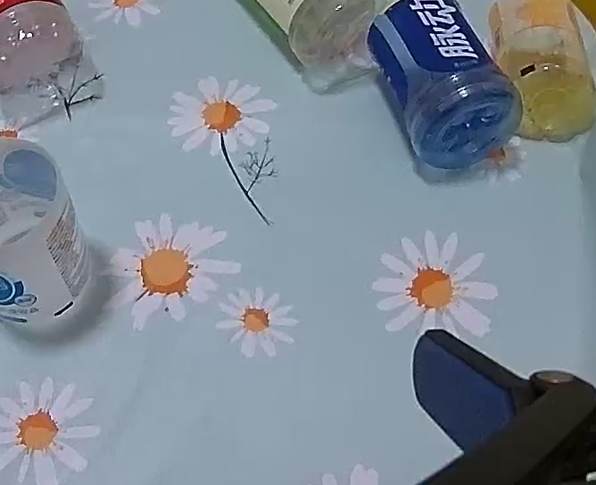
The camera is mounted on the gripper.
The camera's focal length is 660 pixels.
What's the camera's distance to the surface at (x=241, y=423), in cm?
28.6 centimetres
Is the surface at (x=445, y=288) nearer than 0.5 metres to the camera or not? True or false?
true
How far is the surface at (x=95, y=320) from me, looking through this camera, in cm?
30.5 centimetres
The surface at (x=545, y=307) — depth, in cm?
32.3 centimetres
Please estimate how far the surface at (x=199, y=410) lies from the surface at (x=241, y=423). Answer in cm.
2.0 centimetres
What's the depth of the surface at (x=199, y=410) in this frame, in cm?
28.7 centimetres
